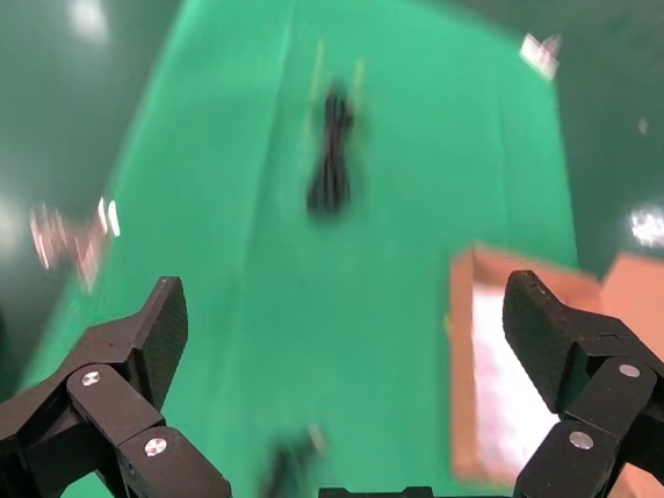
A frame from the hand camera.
### Is the spot at pixel (240, 249) nearer the camera than the spot at pixel (86, 374) is? True or false?
false

### Quick one: depth of the spot at pixel (656, 308), in millimeters? Number only.
593

### Is the spot at pixel (286, 310) out past 220 millimetres from the camera? True or false?
true

### Please determine how far apart the spot at pixel (115, 255) and the spot at pixel (240, 249) are. Give it in millimeters. Number only.
117

### What's the range from the camera to the spot at pixel (24, 255), in millimeters? Number only.
422

### how about the spot at pixel (95, 142), is it farther than 1000 millimetres from the camera
True or false?
false

### how far the spot at pixel (656, 308) from the spot at pixel (286, 310)
Give it in millimeters. Number only.
430

